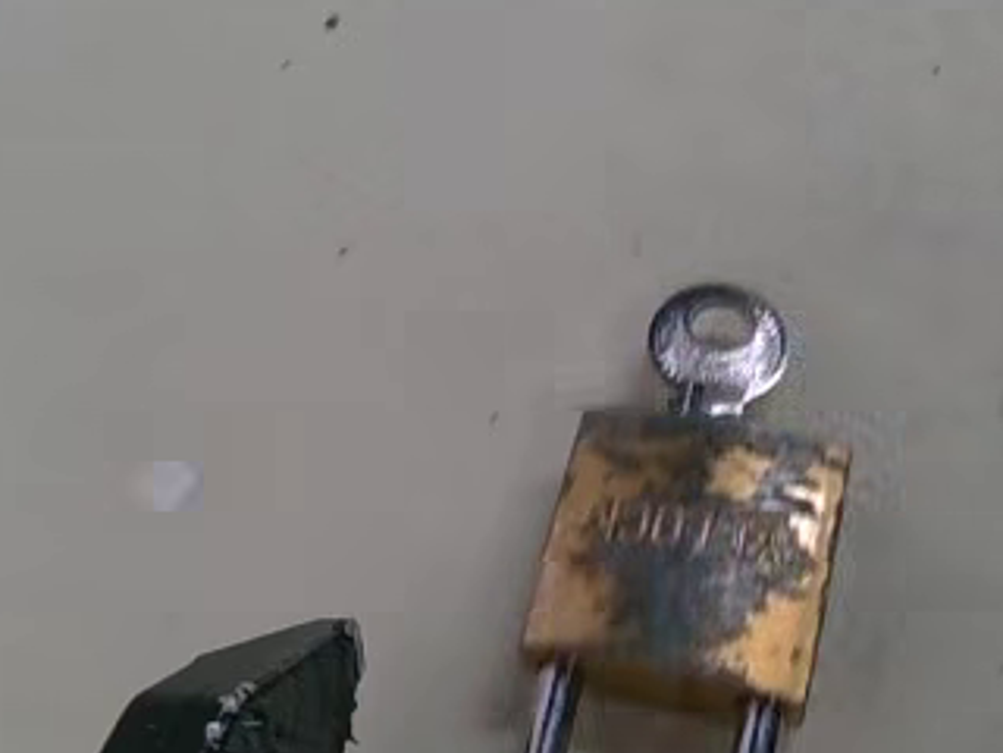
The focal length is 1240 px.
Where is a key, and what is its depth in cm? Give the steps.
Pixel: (719, 346)
Endpoints: (650, 349), (788, 349)
Size in the image = 788 − 650 = 138 px
Physical size ≈ 1.3 cm
Depth = focal length × physical size / size in the image = 1240 × 1.3 / 138 = 11.7 cm
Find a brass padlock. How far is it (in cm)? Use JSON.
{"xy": [681, 582], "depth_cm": 10.1}
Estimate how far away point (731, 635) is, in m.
0.099
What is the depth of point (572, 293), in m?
0.124
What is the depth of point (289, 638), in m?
0.101
